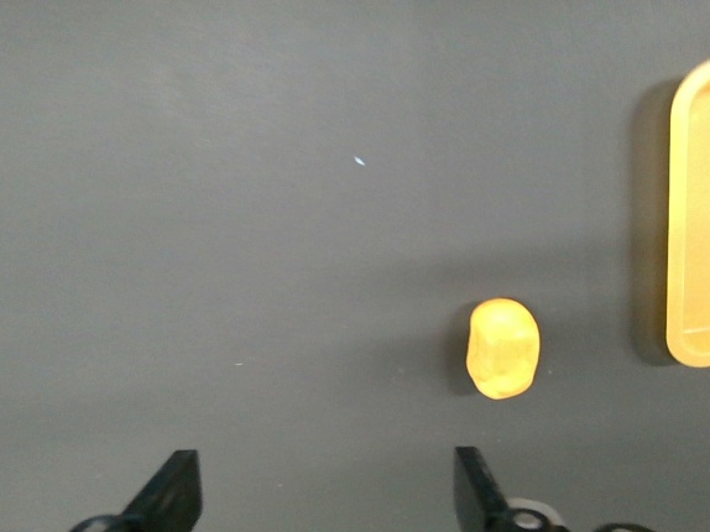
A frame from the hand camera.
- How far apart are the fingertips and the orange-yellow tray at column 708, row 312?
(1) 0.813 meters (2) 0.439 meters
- (2)
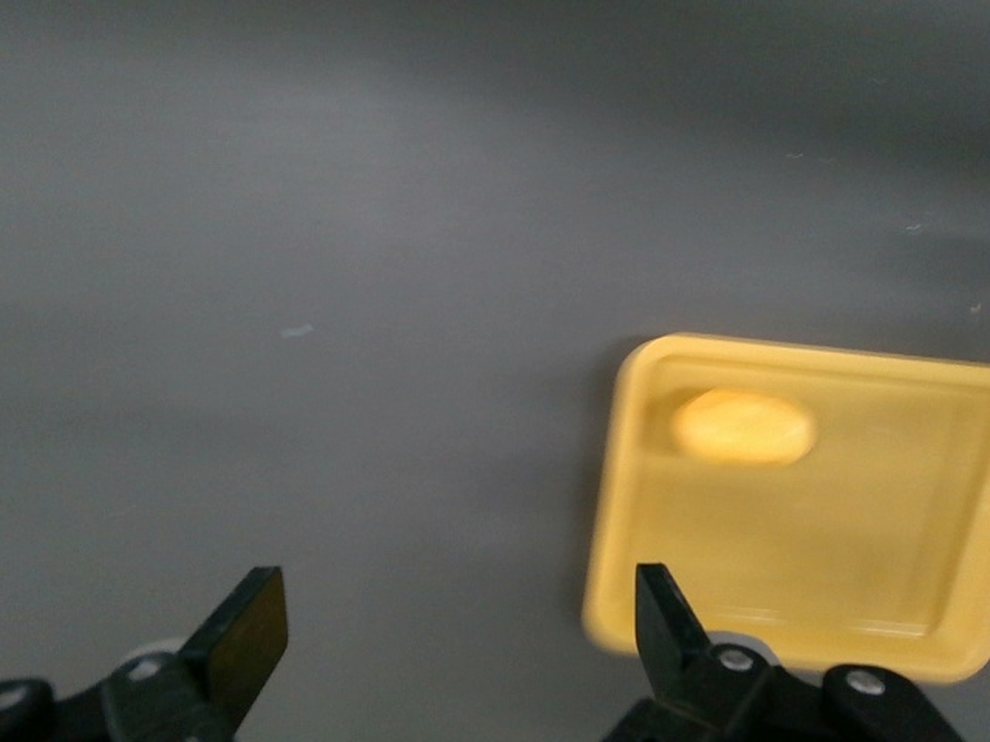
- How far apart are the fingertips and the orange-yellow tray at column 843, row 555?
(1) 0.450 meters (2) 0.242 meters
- (1)
